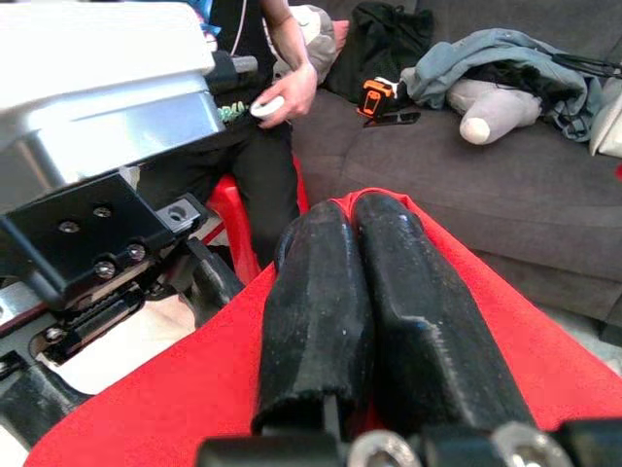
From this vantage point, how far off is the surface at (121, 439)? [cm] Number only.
7.0
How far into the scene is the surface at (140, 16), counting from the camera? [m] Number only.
0.081
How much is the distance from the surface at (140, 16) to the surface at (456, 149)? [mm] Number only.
912
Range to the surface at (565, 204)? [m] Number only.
0.787
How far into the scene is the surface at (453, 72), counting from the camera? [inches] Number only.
37.5
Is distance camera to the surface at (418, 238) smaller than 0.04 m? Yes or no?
no
